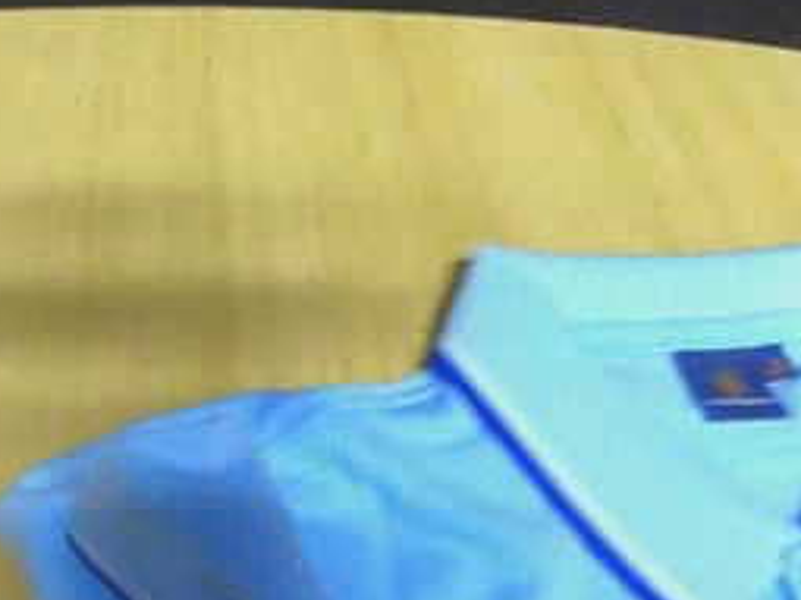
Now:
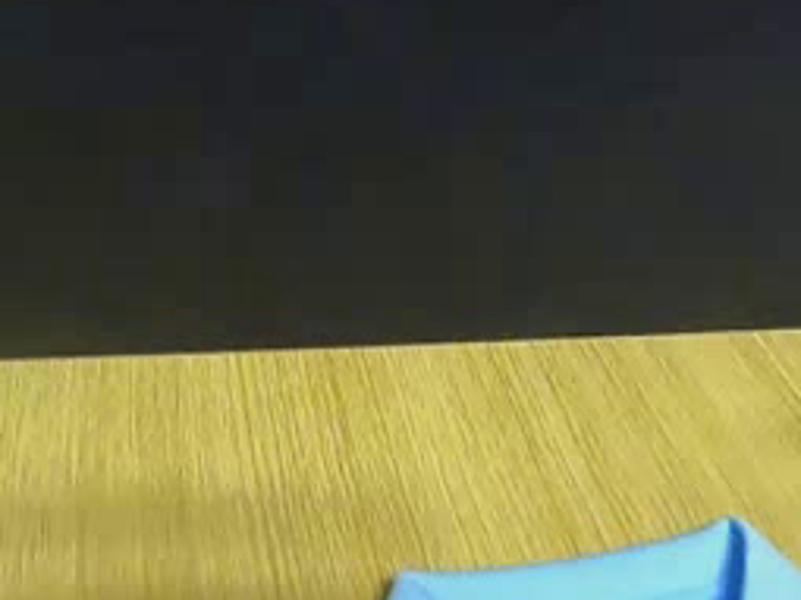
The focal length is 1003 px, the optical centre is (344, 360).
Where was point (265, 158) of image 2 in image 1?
out of view
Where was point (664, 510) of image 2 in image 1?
[768, 218]
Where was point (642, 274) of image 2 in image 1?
out of view
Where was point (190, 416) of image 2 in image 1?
[225, 73]
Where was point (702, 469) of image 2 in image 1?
out of view
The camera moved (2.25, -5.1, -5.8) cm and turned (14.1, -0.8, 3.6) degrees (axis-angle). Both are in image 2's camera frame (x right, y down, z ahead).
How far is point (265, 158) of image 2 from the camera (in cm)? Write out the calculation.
Match in image 1: out of view, so can't triangulate
Depth ≈ 33.7 cm
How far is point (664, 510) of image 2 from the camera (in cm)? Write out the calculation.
Match in image 1: (768, 218)
Lens distortion: too large to triangulate
Depth ≈ 38.2 cm
